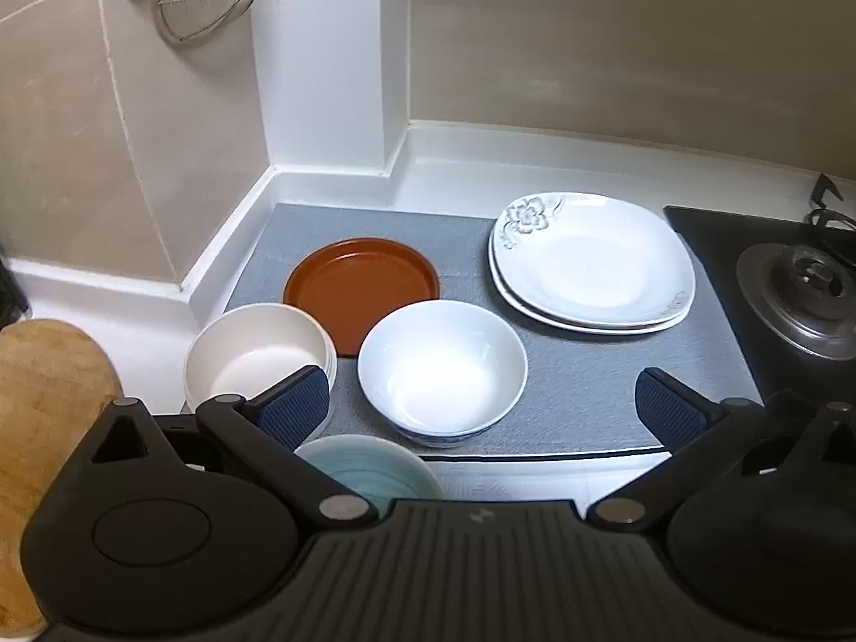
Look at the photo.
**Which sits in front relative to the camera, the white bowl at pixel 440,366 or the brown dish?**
The white bowl

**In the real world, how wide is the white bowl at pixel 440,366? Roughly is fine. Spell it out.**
Eleven centimetres

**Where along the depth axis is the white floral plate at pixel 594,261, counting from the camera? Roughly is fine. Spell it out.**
Fifty centimetres

